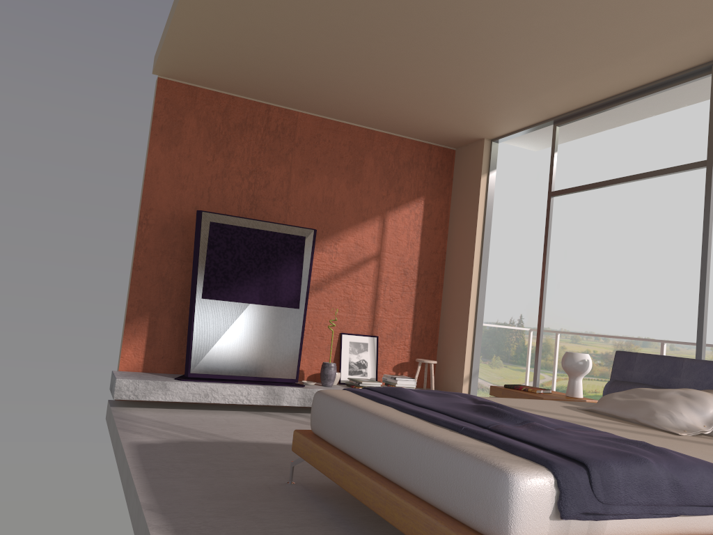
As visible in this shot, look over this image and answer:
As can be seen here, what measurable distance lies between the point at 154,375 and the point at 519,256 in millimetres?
19242

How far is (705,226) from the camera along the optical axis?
4467mm

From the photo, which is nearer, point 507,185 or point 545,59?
point 545,59

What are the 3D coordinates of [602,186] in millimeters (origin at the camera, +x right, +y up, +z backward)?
(2177, 717, -5461)

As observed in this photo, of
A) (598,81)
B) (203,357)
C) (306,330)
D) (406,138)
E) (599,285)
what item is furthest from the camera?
(599,285)

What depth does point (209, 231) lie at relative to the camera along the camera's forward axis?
5.82 m

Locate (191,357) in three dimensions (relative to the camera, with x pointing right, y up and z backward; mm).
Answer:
(-1505, -818, -5644)

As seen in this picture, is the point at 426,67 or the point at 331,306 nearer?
the point at 426,67

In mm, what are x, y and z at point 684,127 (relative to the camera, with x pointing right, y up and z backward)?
(11826, 5029, -22243)

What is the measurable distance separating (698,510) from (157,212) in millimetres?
5139

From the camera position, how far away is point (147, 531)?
8.80 ft

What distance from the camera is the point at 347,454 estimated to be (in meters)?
3.08

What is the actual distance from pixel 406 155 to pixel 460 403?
4462 mm

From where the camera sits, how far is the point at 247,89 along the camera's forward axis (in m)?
6.20

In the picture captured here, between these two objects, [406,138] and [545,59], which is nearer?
[545,59]

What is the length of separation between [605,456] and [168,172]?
16.5ft

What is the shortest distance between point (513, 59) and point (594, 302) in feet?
63.0

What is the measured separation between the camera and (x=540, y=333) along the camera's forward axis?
594 centimetres

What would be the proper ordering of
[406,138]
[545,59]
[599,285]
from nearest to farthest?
[545,59] < [406,138] < [599,285]

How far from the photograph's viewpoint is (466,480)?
84.5 inches

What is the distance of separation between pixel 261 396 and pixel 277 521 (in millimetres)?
2921

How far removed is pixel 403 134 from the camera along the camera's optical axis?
715 centimetres

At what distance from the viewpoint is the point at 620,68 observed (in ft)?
16.0
